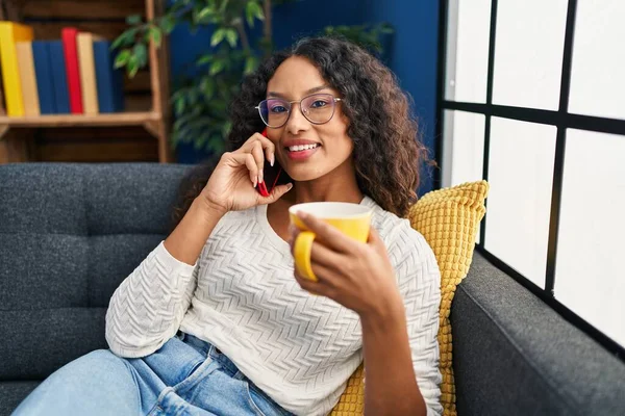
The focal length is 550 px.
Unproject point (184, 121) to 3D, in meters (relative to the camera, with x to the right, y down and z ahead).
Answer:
(-0.55, -0.37, 2.36)

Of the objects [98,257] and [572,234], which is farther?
[98,257]

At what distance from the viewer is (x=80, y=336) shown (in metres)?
1.40

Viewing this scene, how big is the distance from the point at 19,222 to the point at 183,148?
1.39 metres

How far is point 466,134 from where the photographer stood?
5.73 feet

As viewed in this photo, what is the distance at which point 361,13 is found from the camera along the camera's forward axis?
2.54 m

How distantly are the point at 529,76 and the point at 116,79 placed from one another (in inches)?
69.5

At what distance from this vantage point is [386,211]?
120 centimetres

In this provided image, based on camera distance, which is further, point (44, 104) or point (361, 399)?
point (44, 104)

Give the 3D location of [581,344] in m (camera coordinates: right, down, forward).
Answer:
(0.39, 0.20, 0.79)

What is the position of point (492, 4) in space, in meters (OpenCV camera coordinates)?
(0.49, -0.55, 1.49)

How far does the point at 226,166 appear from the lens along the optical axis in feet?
3.62

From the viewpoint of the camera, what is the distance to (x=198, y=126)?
236cm

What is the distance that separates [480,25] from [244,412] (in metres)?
1.27

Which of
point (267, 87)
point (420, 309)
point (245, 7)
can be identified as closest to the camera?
point (420, 309)

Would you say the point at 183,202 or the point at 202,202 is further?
the point at 183,202

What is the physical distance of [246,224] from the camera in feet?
3.82

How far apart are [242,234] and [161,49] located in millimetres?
1552

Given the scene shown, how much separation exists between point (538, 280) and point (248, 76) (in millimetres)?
822

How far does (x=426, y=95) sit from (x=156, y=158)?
1.40 metres

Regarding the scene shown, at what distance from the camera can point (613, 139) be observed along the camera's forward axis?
923mm

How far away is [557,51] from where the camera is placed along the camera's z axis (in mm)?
1156

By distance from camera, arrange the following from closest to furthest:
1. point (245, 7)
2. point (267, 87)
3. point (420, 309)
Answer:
point (420, 309) → point (267, 87) → point (245, 7)
